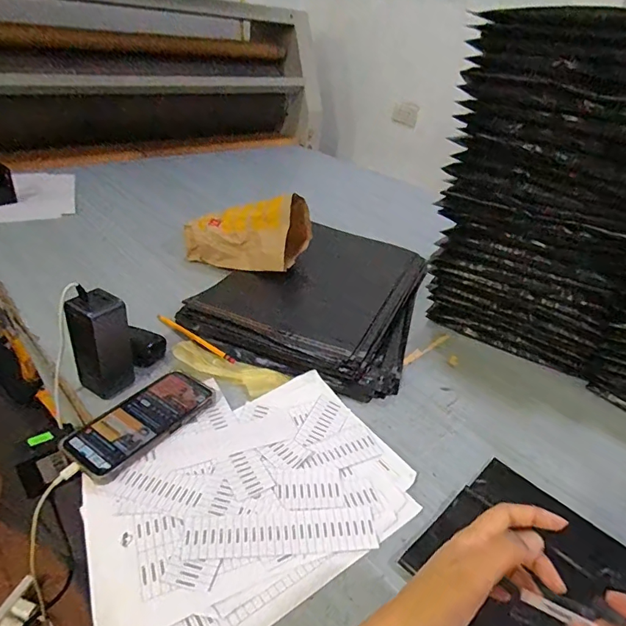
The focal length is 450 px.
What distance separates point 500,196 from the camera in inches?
24.97

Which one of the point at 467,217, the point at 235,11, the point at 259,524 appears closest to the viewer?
the point at 259,524

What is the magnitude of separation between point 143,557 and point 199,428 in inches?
6.45

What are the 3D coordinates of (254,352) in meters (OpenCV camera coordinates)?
(-0.087, 0.058, 0.672)

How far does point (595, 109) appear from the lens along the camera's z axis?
53.3 centimetres

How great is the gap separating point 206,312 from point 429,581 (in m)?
0.505

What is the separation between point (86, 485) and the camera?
0.476m

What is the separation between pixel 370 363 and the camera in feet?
2.153

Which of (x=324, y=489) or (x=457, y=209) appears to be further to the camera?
(x=457, y=209)

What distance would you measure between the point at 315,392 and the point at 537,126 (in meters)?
0.446

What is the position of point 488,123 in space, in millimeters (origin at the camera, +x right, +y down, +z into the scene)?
(235, -254, 607)

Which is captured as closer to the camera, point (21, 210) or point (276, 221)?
point (276, 221)

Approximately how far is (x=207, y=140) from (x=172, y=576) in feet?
5.433

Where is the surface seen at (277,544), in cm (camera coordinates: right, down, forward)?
(-3.4, 22.5, 44.0)

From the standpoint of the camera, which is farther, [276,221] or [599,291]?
[276,221]

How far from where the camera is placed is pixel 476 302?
0.742m

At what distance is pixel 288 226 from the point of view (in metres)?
0.814

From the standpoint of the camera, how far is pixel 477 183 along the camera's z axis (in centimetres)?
64.6

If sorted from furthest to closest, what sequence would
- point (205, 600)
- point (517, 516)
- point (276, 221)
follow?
point (276, 221) > point (205, 600) > point (517, 516)

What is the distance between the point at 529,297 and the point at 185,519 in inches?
22.24

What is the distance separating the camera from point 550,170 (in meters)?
0.589

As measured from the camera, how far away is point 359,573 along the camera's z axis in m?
0.427
